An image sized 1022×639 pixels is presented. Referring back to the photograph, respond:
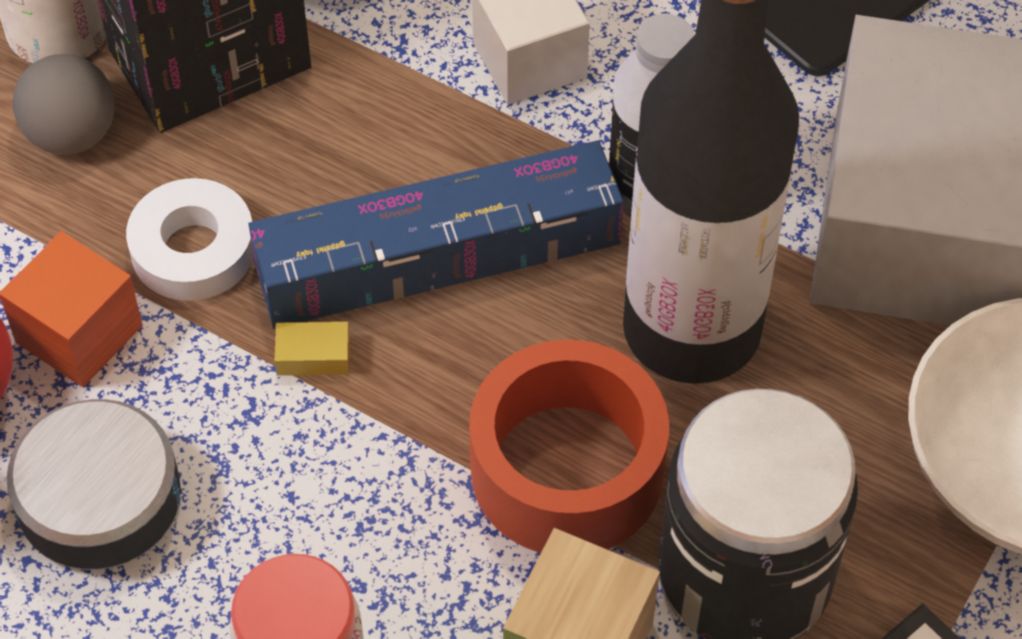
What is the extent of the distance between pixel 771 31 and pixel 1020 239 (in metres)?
0.240

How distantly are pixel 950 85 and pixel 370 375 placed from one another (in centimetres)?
34.8

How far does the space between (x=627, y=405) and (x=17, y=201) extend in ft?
1.219

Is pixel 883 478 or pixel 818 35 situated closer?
pixel 883 478

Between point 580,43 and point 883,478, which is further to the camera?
point 580,43

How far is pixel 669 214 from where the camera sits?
1099 mm

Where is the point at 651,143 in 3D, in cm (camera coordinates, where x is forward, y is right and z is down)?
(107.1, 6.6, -8.3)

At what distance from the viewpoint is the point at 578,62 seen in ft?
4.312

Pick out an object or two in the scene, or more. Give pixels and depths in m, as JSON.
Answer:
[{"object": "box", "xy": [437, 233], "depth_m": 1.219}, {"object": "jar", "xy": [756, 516], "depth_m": 1.044}]

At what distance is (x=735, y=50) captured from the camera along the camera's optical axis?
101.8 cm

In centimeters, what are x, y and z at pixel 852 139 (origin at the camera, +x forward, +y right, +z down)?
(120.3, 18.1, -9.5)

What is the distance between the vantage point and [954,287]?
1.207 m

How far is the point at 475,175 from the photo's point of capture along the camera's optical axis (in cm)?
124.0

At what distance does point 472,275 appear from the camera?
124.9cm

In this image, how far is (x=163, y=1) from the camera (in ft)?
4.008

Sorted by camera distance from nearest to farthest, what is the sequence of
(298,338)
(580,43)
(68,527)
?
1. (68,527)
2. (298,338)
3. (580,43)

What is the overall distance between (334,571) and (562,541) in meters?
0.121

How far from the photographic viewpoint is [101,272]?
1.197 metres
